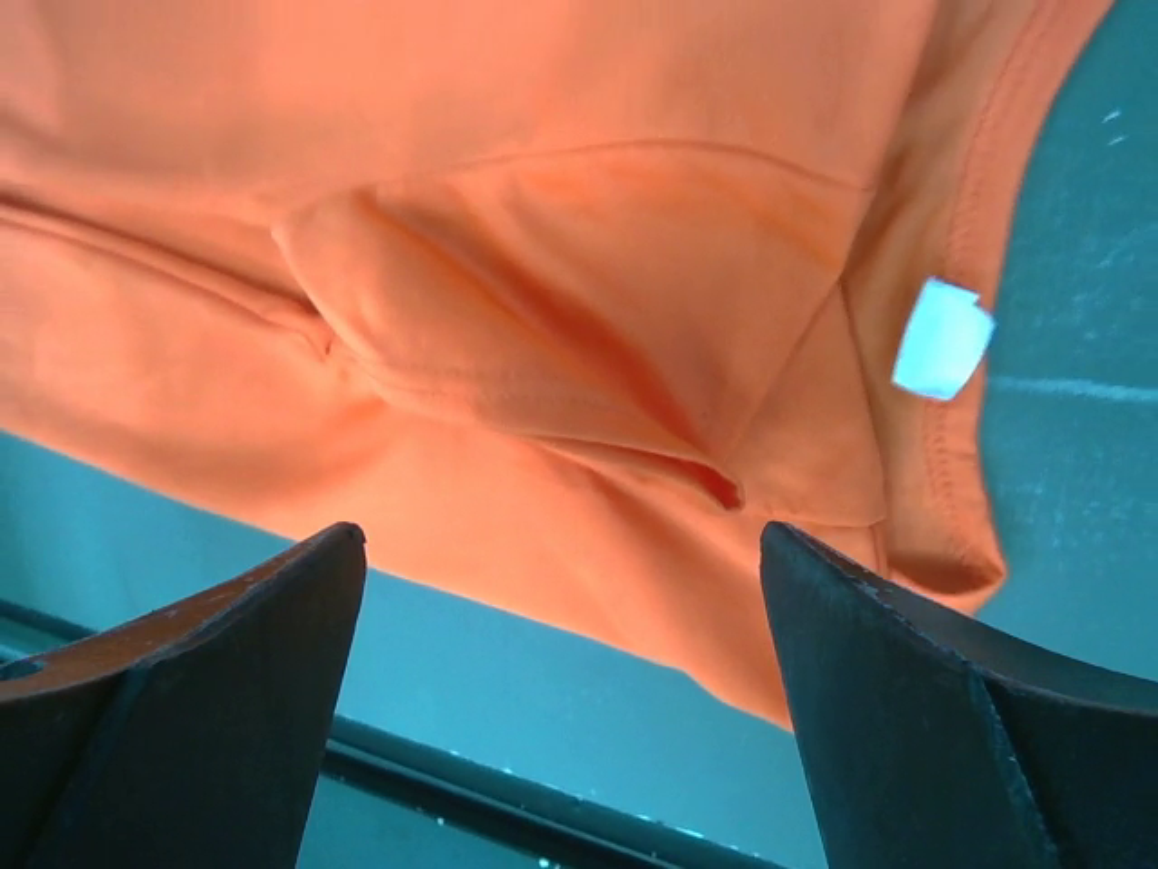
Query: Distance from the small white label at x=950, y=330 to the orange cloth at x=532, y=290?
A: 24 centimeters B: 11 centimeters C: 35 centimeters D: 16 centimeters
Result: B
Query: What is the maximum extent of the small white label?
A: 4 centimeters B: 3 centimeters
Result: B
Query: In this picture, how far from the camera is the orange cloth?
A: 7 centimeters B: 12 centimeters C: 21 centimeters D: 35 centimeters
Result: C
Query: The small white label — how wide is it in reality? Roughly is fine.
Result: 2 centimeters
